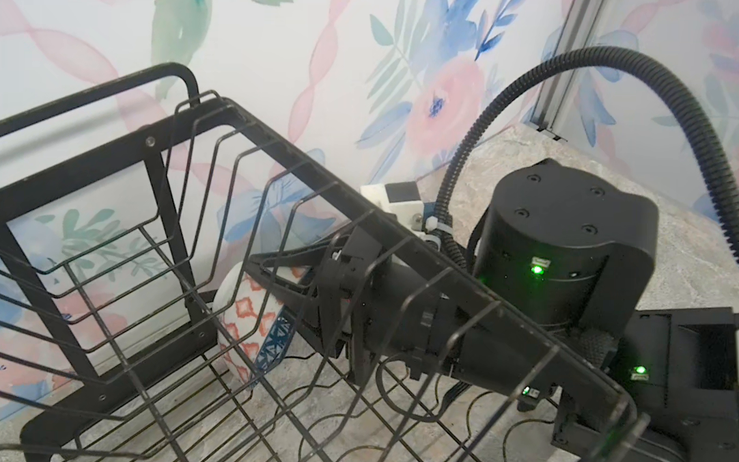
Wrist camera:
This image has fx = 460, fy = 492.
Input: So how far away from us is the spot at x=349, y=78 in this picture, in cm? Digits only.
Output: 50.2
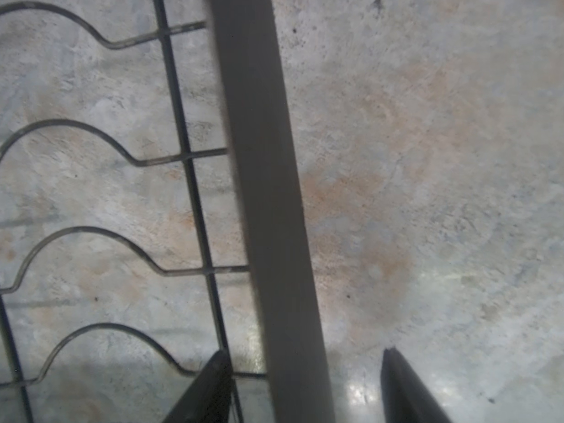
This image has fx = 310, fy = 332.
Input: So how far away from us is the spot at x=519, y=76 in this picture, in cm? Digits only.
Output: 9.6
